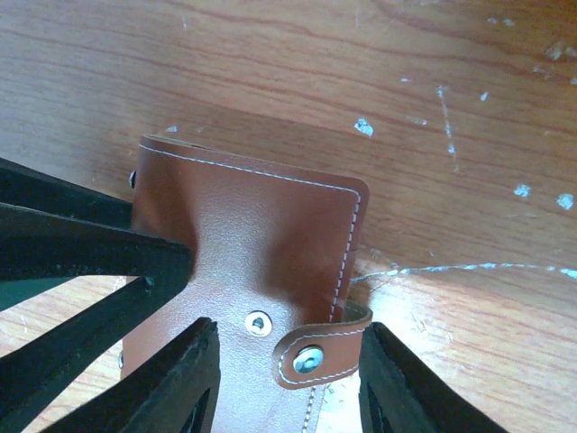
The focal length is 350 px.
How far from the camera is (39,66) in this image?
0.432 feet

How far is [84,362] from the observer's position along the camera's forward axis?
0.092m

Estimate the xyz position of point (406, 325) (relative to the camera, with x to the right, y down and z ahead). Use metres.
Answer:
(0.042, 0.039, 0.124)

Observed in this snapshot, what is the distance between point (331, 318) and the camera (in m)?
0.110

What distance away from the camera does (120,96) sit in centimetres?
12.8

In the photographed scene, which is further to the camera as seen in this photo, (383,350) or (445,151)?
(445,151)

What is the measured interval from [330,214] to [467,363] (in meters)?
0.075

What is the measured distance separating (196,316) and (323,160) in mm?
68

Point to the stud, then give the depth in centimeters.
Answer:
[259,322], 11.4 centimeters

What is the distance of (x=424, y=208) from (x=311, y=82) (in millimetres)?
55

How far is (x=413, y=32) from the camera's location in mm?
104

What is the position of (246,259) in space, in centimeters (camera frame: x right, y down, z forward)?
(-1.3, 1.4, 11.1)

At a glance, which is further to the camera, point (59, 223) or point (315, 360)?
point (315, 360)

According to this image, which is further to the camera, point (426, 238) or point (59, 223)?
point (426, 238)

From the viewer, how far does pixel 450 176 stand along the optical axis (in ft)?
0.363

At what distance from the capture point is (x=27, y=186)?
4.06 inches

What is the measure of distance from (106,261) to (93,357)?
29mm

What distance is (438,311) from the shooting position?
0.120 metres
